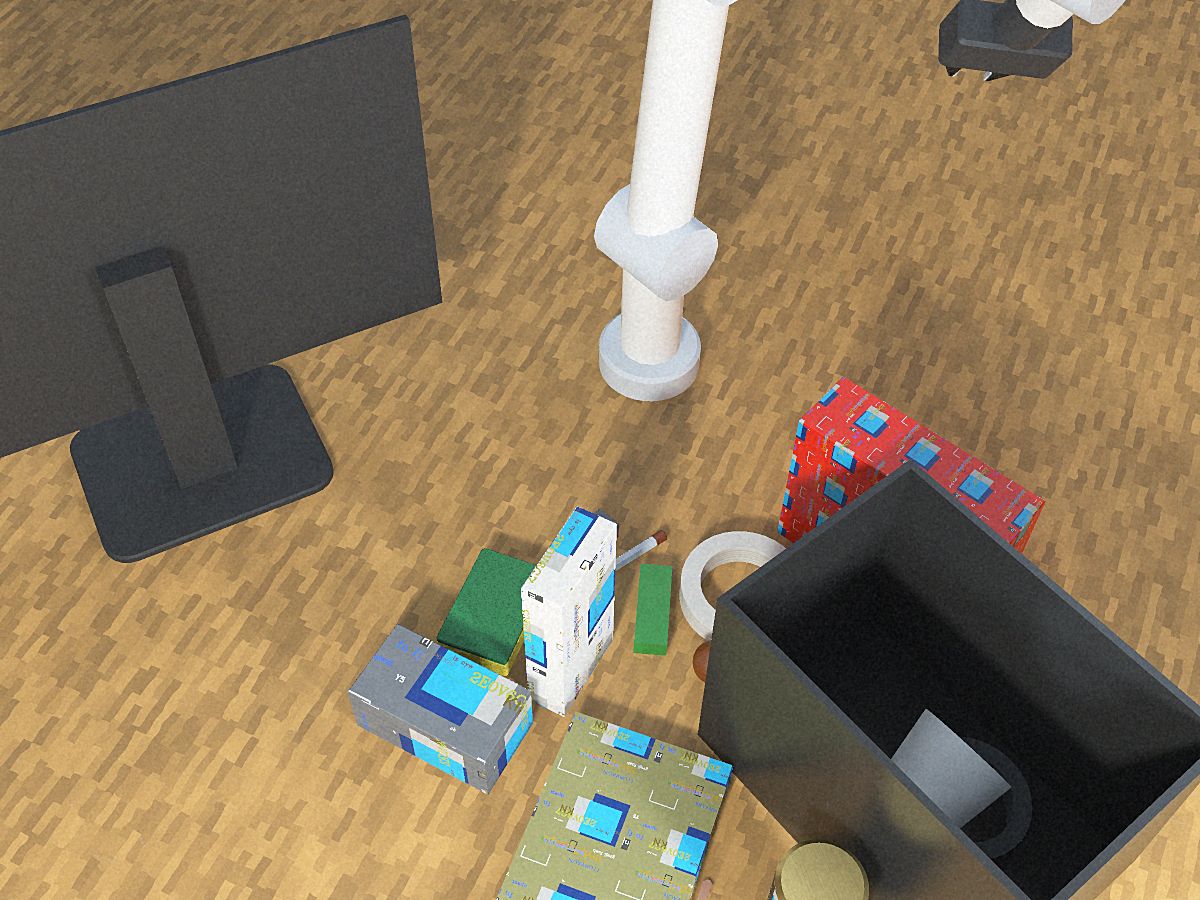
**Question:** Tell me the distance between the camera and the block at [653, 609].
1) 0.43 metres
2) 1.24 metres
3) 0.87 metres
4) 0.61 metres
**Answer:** 2)

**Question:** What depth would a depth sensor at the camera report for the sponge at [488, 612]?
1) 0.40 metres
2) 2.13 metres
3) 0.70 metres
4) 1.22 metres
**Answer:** 4)

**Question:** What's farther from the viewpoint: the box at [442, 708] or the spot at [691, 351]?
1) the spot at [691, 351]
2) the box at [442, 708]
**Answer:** 1)

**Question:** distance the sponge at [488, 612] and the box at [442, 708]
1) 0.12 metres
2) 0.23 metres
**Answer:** 1)

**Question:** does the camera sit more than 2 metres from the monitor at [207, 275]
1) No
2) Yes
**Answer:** 1)

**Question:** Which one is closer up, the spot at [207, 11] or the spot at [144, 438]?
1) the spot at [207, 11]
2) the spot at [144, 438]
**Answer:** 2)

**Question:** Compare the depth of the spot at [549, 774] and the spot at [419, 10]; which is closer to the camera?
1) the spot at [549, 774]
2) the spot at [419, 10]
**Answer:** 1)

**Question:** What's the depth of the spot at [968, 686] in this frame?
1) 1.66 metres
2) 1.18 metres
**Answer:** 2)

